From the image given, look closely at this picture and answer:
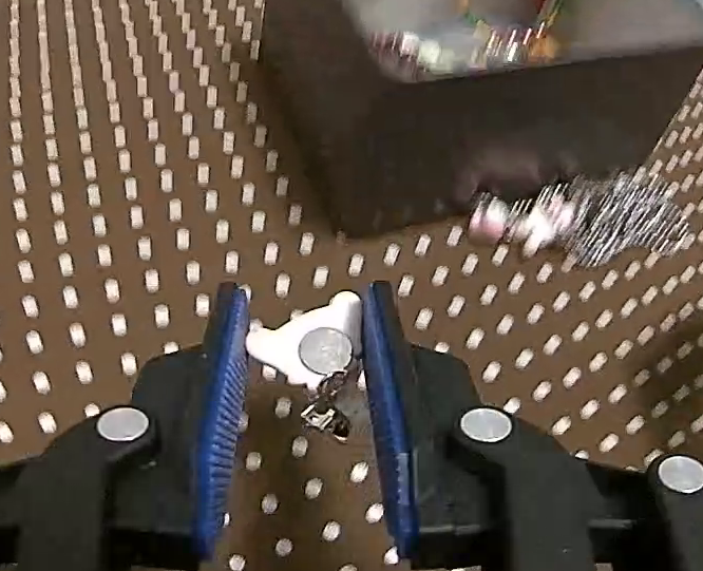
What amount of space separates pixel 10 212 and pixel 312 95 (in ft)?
0.331

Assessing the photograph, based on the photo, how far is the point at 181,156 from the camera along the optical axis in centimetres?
20.7

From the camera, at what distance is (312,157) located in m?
0.207

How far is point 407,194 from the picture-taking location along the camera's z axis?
19.3 cm

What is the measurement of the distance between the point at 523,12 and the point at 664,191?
10.2cm

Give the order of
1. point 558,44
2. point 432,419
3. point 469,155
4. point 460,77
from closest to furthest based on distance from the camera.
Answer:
point 432,419
point 460,77
point 469,155
point 558,44

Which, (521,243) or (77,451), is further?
(521,243)

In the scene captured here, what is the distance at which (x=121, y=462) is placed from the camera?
0.253 feet

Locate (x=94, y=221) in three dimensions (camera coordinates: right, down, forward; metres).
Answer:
(-0.076, -0.017, 0.184)

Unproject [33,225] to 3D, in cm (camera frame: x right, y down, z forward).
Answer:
(-9.5, -1.5, 18.0)

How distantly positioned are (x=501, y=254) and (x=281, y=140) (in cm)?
8.4

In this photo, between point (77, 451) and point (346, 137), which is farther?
point (346, 137)

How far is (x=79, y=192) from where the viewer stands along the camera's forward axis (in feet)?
0.625

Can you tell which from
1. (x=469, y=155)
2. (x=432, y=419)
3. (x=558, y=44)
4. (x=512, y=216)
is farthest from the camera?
(x=558, y=44)

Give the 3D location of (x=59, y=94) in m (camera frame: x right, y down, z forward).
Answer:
(-0.105, -0.066, 0.210)

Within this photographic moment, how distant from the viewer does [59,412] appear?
152 mm

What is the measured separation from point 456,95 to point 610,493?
0.114 meters

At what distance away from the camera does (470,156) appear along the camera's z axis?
7.40 inches

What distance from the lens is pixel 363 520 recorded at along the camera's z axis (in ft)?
0.507

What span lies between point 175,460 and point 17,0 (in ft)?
0.784

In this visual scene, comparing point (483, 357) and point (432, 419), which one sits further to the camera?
point (483, 357)

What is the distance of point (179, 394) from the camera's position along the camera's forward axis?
93mm

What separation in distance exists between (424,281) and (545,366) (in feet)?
0.150
